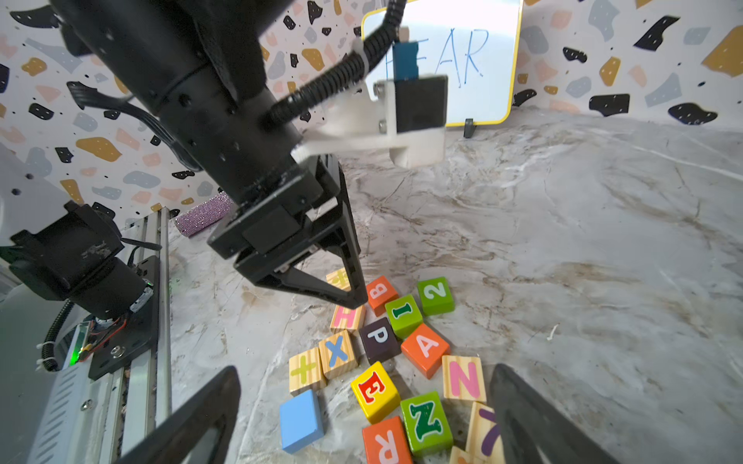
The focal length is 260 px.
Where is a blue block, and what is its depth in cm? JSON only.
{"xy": [300, 418], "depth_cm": 20.5}
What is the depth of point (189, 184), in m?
0.626
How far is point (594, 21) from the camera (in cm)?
42.3
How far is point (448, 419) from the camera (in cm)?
19.3
